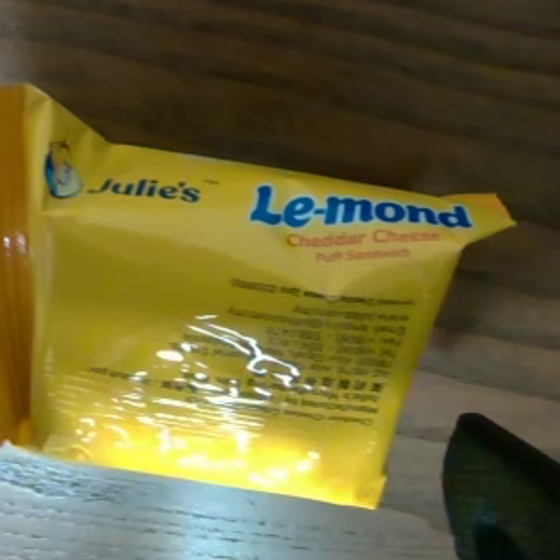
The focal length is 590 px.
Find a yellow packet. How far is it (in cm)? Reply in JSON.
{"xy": [203, 294], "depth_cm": 7.8}
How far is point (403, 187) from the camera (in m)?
0.097
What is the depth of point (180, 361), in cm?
8.2
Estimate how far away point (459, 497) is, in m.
0.090
